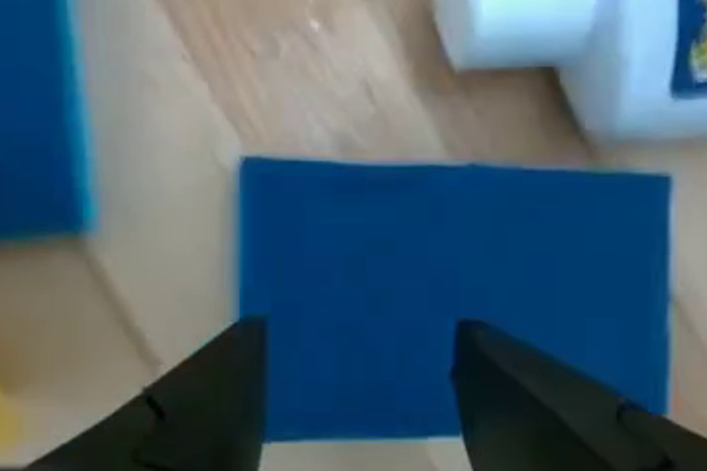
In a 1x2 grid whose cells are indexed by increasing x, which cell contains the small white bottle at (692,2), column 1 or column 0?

Column 1

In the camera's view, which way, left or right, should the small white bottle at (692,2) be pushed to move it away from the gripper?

Right

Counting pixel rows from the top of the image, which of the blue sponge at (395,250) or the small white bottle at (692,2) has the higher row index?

The blue sponge

